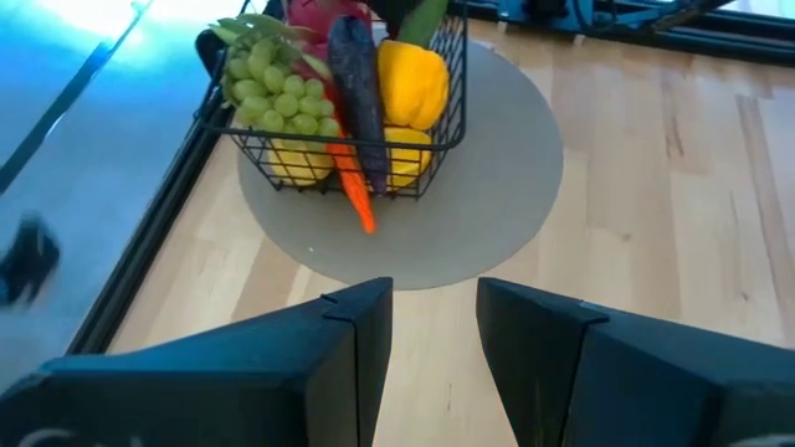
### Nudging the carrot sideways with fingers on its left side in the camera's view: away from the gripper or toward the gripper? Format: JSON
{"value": "toward the gripper"}

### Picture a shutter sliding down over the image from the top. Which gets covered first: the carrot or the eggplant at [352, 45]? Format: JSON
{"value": "the eggplant"}

